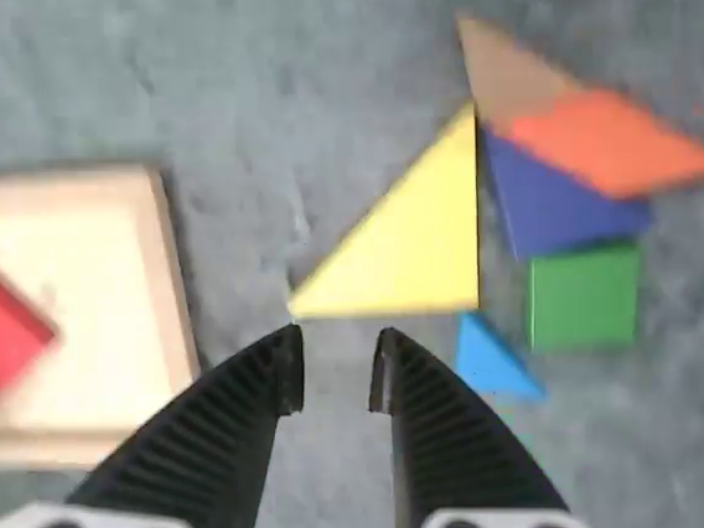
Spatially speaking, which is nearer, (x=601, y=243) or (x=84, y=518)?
(x=84, y=518)

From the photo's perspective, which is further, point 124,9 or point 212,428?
point 124,9

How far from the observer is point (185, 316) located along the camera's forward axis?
0.723ft

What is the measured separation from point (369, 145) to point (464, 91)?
36mm

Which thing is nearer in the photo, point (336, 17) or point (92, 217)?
point (336, 17)

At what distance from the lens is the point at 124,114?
0.643 feet

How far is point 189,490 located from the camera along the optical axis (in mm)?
82

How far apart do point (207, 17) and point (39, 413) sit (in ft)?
0.590

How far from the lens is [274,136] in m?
0.194

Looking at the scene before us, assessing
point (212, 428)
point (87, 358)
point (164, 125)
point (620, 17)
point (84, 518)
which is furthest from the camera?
point (87, 358)

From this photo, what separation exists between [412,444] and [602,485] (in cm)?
17.3

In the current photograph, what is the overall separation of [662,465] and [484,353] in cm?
9.0

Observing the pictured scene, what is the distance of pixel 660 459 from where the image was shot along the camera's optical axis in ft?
0.733

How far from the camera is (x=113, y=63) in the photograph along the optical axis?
190mm

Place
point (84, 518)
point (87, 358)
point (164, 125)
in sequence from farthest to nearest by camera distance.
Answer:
point (87, 358), point (164, 125), point (84, 518)

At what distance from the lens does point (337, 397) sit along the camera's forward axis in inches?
8.98

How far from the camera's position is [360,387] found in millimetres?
225

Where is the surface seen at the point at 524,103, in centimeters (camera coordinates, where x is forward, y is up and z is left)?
(17.6, 5.0, -5.4)

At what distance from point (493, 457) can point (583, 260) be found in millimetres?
117

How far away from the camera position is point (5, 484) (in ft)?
0.856

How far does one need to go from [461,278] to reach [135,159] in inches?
4.89

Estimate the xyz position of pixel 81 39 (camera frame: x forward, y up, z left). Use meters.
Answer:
(0.188, 0.076, 0.092)

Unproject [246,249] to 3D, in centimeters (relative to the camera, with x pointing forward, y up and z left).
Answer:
(20.9, 0.5, 4.0)
